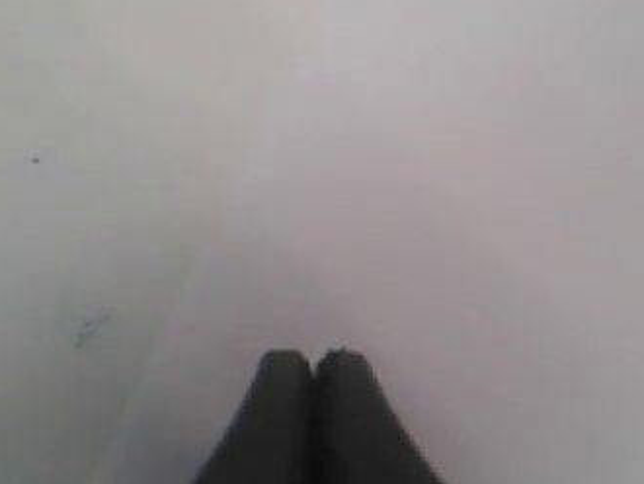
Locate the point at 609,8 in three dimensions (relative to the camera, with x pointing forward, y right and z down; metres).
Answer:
(0.190, 0.057, -0.046)

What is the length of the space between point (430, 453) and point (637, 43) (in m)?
0.096

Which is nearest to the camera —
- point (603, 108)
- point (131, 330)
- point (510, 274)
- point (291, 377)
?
point (291, 377)

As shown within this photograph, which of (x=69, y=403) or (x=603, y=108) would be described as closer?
(x=69, y=403)

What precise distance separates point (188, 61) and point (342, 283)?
0.140 ft

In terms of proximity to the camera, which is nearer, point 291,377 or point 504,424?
point 291,377

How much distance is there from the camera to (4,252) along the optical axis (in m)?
0.129

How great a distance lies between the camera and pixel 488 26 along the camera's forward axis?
177 millimetres

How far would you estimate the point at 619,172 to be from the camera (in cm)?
17.6

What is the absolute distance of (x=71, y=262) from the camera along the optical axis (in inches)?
5.19

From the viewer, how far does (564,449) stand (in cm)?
15.0

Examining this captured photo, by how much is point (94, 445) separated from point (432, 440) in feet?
0.159

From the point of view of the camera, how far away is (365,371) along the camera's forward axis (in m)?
0.109

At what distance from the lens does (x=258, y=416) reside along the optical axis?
0.098 meters

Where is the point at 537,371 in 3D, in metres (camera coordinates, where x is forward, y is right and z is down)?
(0.154, 0.034, 0.020)

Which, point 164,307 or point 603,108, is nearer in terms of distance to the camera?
point 164,307

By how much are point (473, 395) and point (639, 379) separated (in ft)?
0.103

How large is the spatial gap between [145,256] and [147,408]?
0.021 meters

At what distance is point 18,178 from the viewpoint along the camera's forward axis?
13.3cm

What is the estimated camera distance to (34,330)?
12.7 centimetres

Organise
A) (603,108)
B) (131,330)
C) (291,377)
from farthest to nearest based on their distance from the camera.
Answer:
1. (603,108)
2. (131,330)
3. (291,377)

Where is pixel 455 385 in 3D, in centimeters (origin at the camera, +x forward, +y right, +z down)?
(14.7, 2.0, 2.1)

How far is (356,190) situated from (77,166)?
0.044 meters
